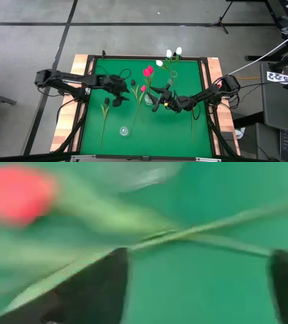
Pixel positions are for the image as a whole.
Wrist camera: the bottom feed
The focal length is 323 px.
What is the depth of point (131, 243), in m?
0.250
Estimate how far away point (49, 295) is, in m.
0.071
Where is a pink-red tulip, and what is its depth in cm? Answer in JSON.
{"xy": [11, 191], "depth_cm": 22.8}
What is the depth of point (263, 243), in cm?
26.8
